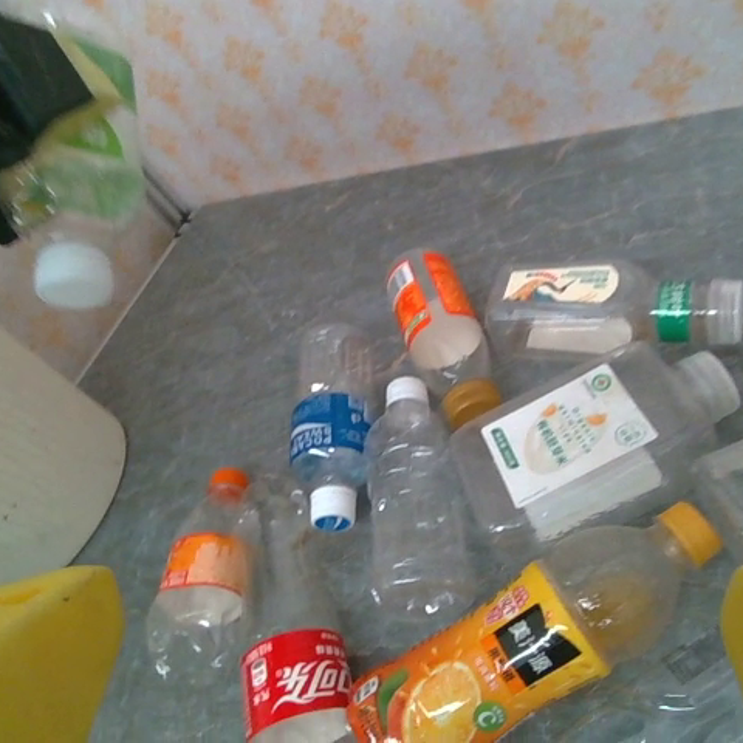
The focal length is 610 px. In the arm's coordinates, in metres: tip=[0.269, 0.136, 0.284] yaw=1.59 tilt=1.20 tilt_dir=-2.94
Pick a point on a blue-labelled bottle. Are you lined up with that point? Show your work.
Blue-labelled bottle: at (332, 414)
Where the gripper would land if lowered vertically: below the image
Gap right in the image ~ -0.164 m
Gap up in the image ~ 0.218 m
Image right, in the arm's axes = (cos(yaw), sin(yaw)) = (cos(1.59), sin(1.59)) = (-0.019, 1.000)
Image up, in the arm's axes = (-sin(yaw), cos(yaw)) = (-1.000, -0.019)
Move = gap right * image right + gap up * image up = -0.164 * (-0.019, 1.000) + 0.218 * (-1.000, -0.019) = (-0.215, -0.168) m
New position = tip + move = (0.269, 0.136) + (-0.215, -0.168) = (0.054, -0.032) m
Length of the move = sqrt((-0.215)**2 + (-0.168)**2) = 0.273 m
Lined up (within 0.02 m)? 0.273 >= 0.02, so no
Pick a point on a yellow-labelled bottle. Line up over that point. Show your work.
Yellow-labelled bottle: at (587, 607)
Where the gripper would land if lowered vertically: below the image
Gap right in the image ~ -0.013 m
Gap up in the image ~ 0.064 m
Image right, in the arm's axes = (cos(yaw), sin(yaw)) = (cos(1.59), sin(1.59)) = (-0.019, 1.000)
Image up, in the arm's axes = (-sin(yaw), cos(yaw)) = (-1.000, -0.019)
Move = gap right * image right + gap up * image up = -0.013 * (-0.019, 1.000) + 0.064 * (-1.000, -0.019) = (-0.064, -0.014) m
New position = tip + move = (0.269, 0.136) + (-0.064, -0.014) = (0.205, 0.122) m
Length of the move = sqrt((-0.064)**2 + (-0.014)**2) = 0.066 m
Lined up already (within 0.02 m)? 0.066 >= 0.02, so no
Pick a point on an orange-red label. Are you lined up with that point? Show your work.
Orange-red label: at (205, 558)
Where the gripper would land if lowered vertically: below the image
Gap right in the image ~ -0.264 m
Gap up in the image ~ 0.135 m
Image right, in the arm's axes = (cos(yaw), sin(yaw)) = (cos(1.59), sin(1.59)) = (-0.019, 1.000)
Image up, in the arm's axes = (-sin(yaw), cos(yaw)) = (-1.000, -0.019)
Move = gap right * image right + gap up * image up = -0.264 * (-0.019, 1.000) + 0.135 * (-1.000, -0.019) = (-0.130, -0.267) m
New position = tip + move = (0.269, 0.136) + (-0.130, -0.267) = (0.139, -0.131) m
Length of the move = sqrt((-0.130)**2 + (-0.267)**2) = 0.297 m
Lined up (within 0.02 m)? 0.297 >= 0.02, so no
